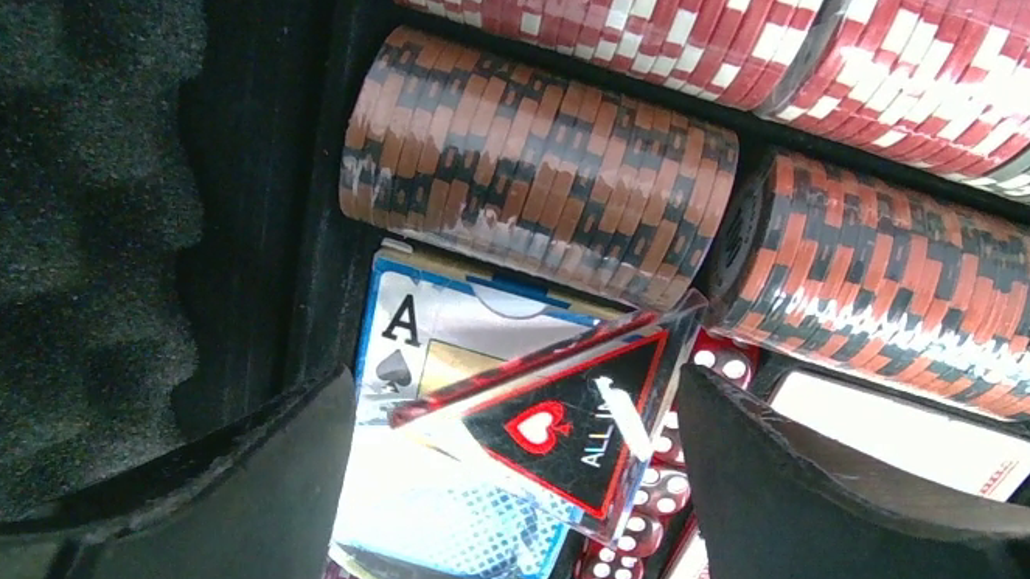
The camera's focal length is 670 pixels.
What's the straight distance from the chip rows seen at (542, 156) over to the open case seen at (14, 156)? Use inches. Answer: 3.3 inches
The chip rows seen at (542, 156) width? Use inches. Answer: 1.4 inches
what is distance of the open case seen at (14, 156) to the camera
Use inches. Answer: 4.0 inches
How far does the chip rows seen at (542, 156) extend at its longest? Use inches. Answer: 2.6 inches
